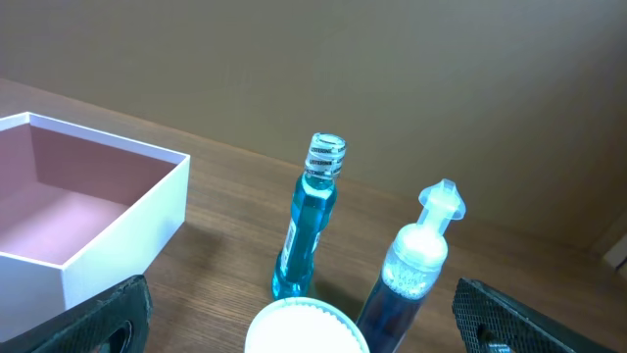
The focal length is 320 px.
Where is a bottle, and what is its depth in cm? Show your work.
Location: (418, 249)
Endpoints: (386, 255), (437, 278)
Span in pixels = √((437 − 386)² + (278 − 255)²) = 56 px
True span ≈ 4.2 cm
Depth = focal length × true span / span in pixels = 320 × 4.2 / 56 = 24.0 cm
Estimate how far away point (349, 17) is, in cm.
52.4
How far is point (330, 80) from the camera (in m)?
0.57
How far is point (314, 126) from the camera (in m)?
0.61
